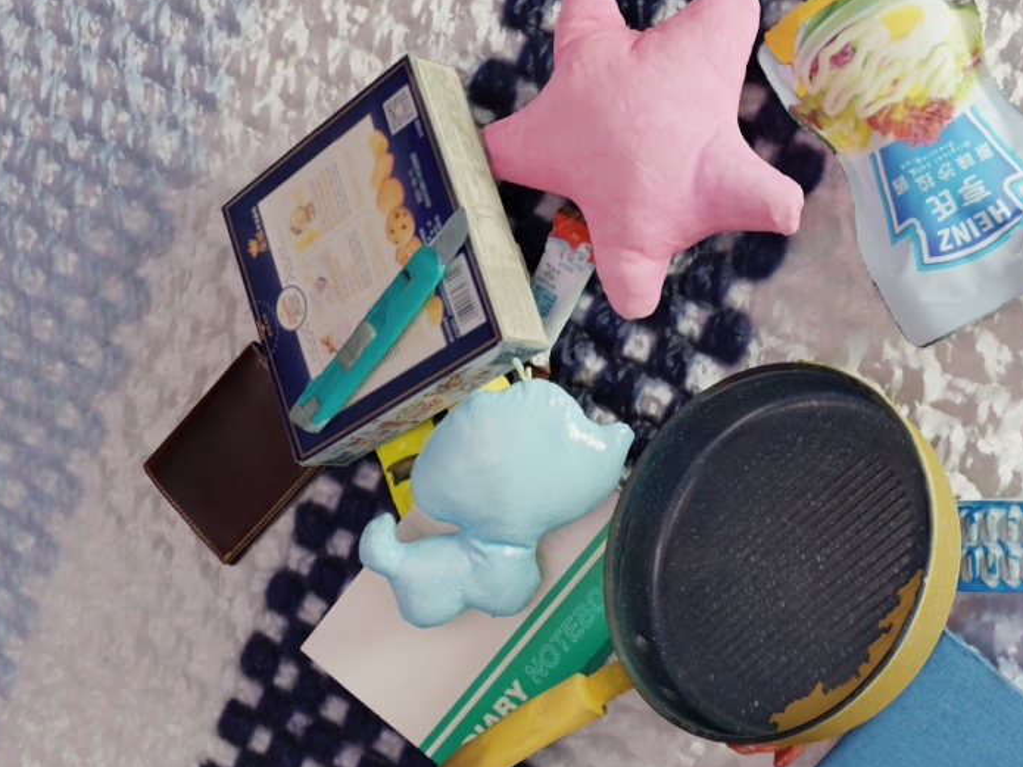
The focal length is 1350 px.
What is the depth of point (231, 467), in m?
0.886
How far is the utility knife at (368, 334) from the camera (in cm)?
76.1
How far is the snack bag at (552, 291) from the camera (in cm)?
79.4
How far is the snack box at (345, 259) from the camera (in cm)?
80.1
